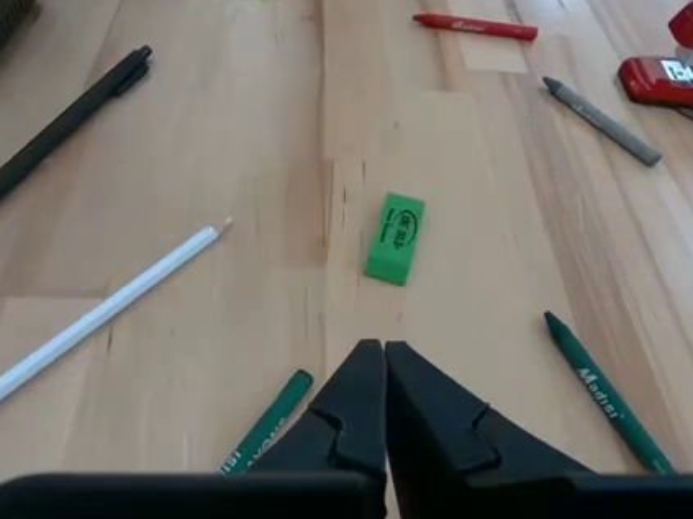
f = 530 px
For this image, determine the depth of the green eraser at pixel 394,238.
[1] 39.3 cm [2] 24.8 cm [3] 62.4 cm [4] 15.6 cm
[2] 24.8 cm
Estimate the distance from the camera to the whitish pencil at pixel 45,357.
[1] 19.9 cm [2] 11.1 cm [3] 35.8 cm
[1] 19.9 cm
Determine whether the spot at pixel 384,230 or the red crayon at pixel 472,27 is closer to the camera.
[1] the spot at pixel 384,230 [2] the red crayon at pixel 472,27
[1] the spot at pixel 384,230
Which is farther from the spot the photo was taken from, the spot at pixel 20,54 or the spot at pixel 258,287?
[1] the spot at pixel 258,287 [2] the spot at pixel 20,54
[2] the spot at pixel 20,54
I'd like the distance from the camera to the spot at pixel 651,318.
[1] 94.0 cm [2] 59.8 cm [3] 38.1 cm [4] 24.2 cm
[4] 24.2 cm
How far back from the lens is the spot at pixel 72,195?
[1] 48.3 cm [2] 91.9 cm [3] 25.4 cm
[3] 25.4 cm
